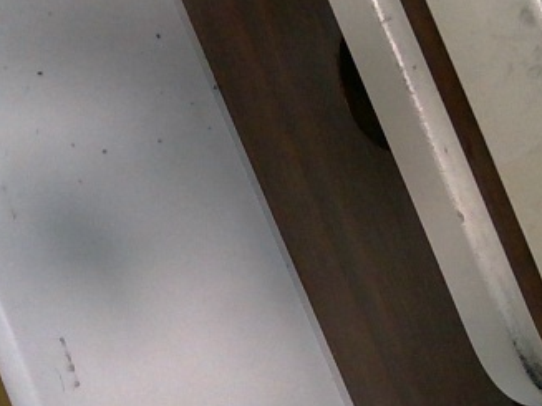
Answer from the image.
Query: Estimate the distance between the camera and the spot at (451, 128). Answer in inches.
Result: 5.2 inches
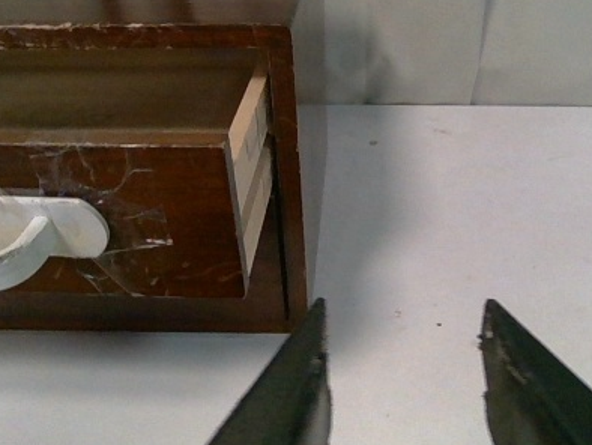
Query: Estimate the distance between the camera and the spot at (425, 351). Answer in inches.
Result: 15.4 inches
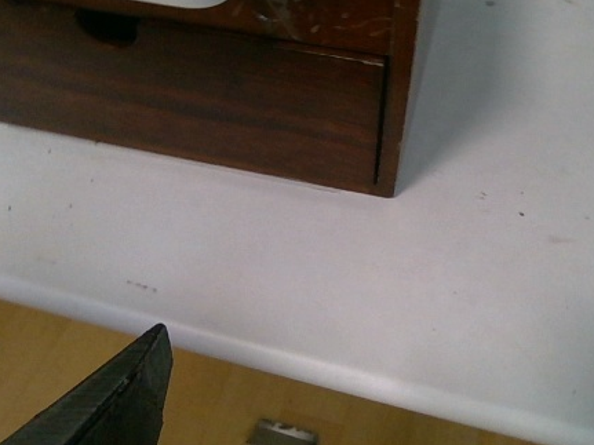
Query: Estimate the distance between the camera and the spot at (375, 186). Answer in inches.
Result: 14.5 inches
